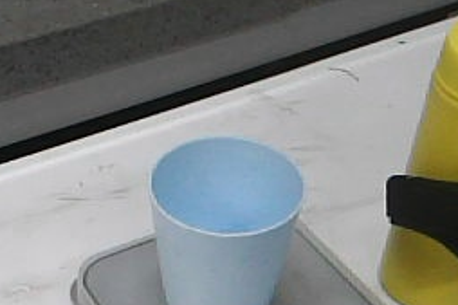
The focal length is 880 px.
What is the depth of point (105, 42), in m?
0.60
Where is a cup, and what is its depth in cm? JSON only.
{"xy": [226, 194], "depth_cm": 46.1}
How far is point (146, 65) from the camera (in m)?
0.64
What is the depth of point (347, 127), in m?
0.66
